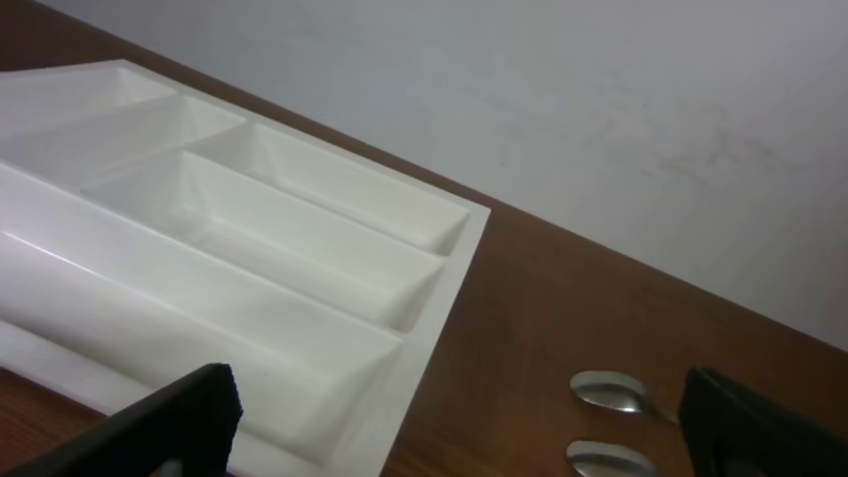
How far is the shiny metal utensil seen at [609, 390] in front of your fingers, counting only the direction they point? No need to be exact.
21 centimetres.

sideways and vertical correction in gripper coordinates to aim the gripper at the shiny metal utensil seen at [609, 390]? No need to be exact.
Right: 12 centimetres, down: 21 centimetres.

